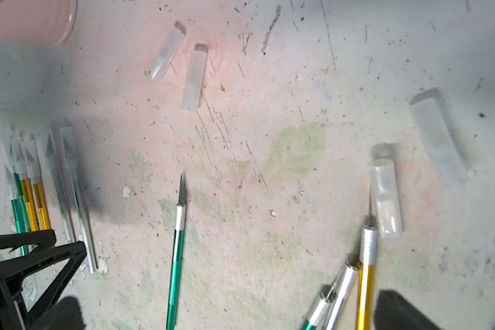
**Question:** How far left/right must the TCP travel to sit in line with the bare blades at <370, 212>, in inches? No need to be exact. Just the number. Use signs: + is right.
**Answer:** 3

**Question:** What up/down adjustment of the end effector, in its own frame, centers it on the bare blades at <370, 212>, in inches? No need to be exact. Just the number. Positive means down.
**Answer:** 1

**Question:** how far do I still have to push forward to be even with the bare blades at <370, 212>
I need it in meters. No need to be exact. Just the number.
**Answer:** 0.08

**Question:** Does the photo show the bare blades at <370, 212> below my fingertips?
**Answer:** no

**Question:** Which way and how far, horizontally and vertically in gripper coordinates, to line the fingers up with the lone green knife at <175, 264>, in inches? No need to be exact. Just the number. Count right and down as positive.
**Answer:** (-2, 5)

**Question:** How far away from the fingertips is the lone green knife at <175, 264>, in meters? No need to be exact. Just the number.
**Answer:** 0.17

